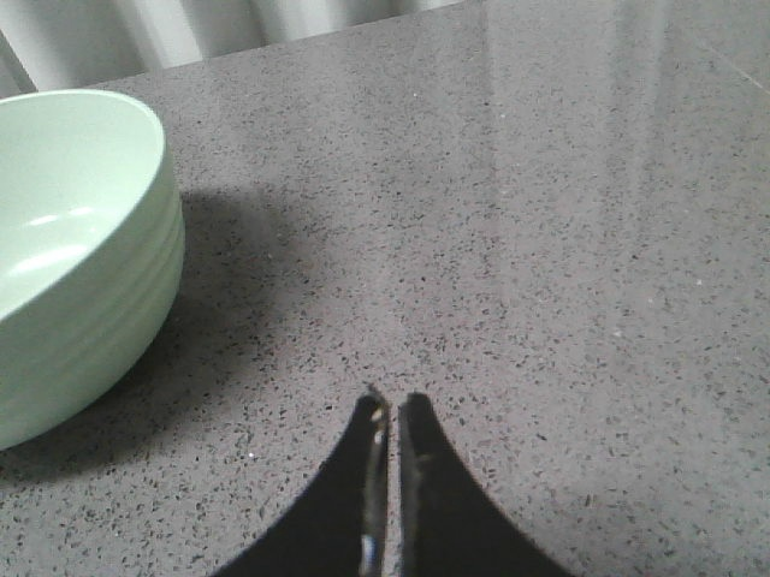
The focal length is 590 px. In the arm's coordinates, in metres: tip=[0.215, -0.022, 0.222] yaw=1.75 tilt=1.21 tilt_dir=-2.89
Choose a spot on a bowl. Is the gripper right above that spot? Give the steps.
Bowl: at (54, 216)
Going straight down, the gripper lands: below the image
Offset right in the image ≈ -0.203 m
Offset up in the image ≈ 0.213 m
Image right, in the arm's axes = (cos(yaw), sin(yaw)) = (cos(1.75), sin(1.75)) = (-0.178, 0.984)
Image up, in the arm's axes = (-sin(yaw), cos(yaw)) = (-0.984, -0.178)
Move = offset right × image right + offset up × image up = -0.203 × (-0.178, 0.984) + 0.213 × (-0.984, -0.178) = (-0.173, -0.238) m
Target = tip + move = (0.215, -0.022) + (-0.173, -0.238) = (0.042, -0.260) m
Distance to move = √((-0.173)² + (-0.238)²) = 0.294 m
Lined up (within 0.02 m)? 0.294 ≥ 0.02, so no
